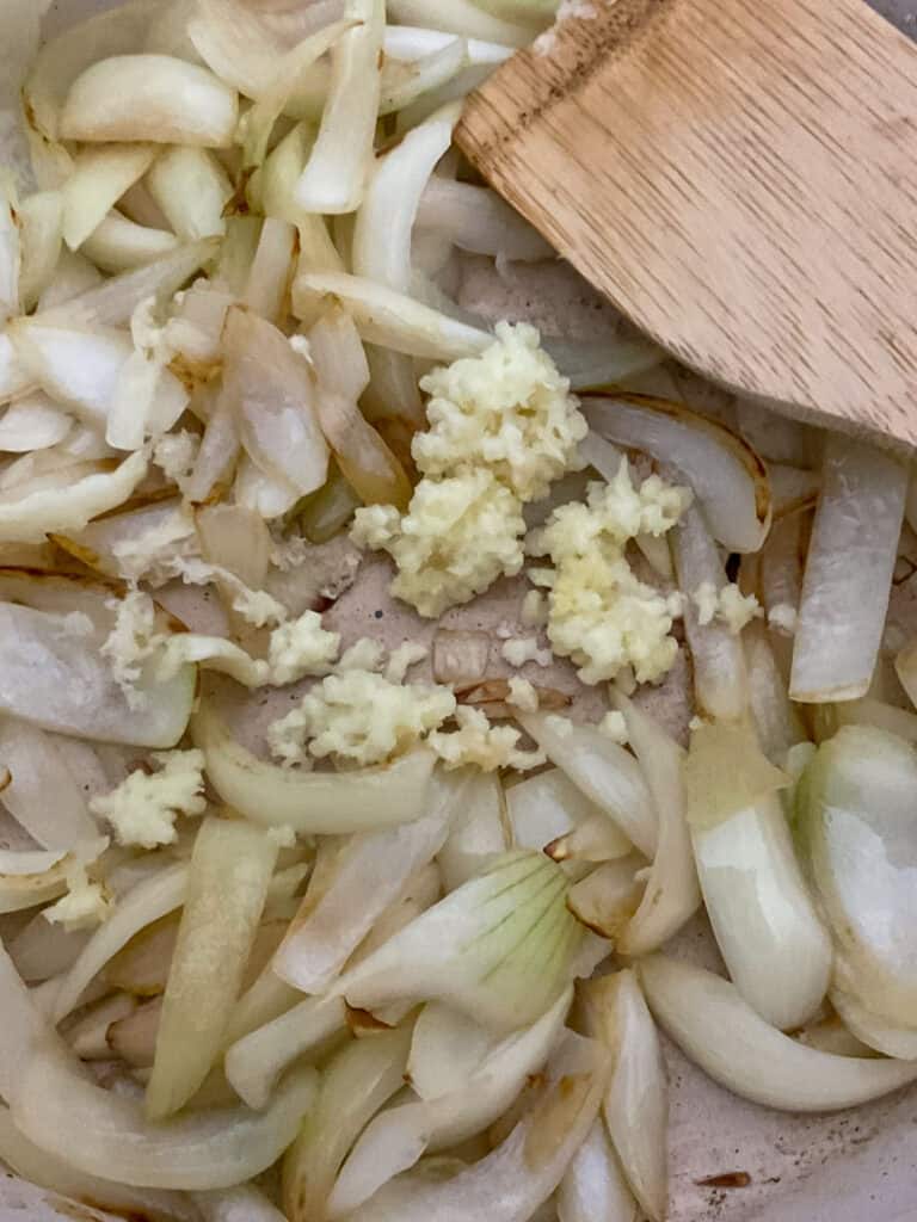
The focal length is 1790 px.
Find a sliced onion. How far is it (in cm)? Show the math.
Pixel: (151, 1146)
Edge pixels: (13, 1116), (288, 1142)
Size in the image = sqrt((288 - 13)^2 + (1142 - 1116)^2) = 276 px
Real size ≈ 4.3 cm
Distance from the camera = focal length * real size / size in the image = 1790 * 4.3 / 276 = 27.9 cm
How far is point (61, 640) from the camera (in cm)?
29.2
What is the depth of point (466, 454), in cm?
28.7
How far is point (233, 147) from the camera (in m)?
0.304
